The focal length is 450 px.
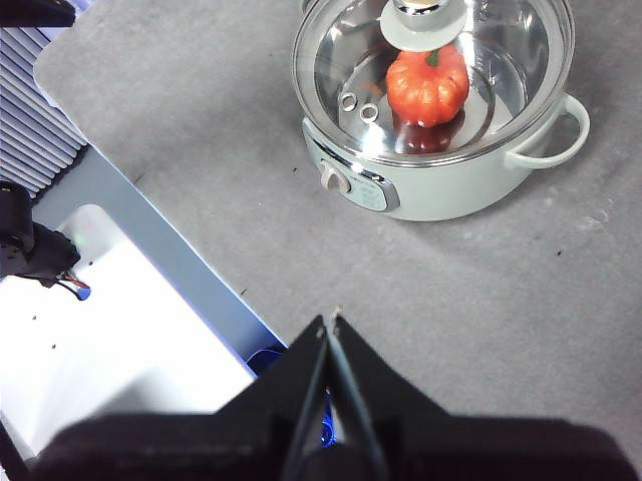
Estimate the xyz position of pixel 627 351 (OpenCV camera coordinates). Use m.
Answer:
(0.264, 0.099, 0.401)

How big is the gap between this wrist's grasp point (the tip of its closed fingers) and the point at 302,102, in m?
0.318

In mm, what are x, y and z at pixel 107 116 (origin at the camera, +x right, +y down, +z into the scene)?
(-309, -171, 636)

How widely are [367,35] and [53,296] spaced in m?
0.473

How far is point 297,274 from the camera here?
49.6cm

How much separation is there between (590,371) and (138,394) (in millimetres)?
441

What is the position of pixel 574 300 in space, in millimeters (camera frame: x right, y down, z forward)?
(229, 57, 425)

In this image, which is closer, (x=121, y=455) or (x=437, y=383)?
(x=121, y=455)

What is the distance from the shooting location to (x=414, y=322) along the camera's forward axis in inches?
17.76

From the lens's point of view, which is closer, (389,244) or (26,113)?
(389,244)

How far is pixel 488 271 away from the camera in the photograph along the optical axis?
0.452 metres

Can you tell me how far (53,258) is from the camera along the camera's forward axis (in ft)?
1.730

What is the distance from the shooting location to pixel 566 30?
1.219 feet

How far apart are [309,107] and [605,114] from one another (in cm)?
31.5

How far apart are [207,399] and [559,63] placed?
1.471ft

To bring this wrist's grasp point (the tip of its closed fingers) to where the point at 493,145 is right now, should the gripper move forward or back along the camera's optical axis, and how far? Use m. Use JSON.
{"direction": "forward", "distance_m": 0.219}

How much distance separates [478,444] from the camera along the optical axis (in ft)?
0.177

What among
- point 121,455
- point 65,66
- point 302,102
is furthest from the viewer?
point 65,66

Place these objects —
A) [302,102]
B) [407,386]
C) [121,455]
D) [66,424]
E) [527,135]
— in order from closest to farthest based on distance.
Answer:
[121,455] → [407,386] → [527,135] → [302,102] → [66,424]

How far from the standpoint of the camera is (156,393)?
0.476m

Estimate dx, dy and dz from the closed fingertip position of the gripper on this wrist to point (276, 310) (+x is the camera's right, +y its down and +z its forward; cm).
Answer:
(-5.7, 5.1, 35.3)

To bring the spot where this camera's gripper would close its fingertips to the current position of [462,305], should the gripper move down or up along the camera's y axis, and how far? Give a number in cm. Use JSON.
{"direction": "down", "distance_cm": 3.9}

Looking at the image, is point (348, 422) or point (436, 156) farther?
point (436, 156)

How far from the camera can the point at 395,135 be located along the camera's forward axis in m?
0.484

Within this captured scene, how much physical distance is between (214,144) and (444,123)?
0.947 ft

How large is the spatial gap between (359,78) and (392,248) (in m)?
0.193

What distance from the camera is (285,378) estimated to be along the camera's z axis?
91 millimetres
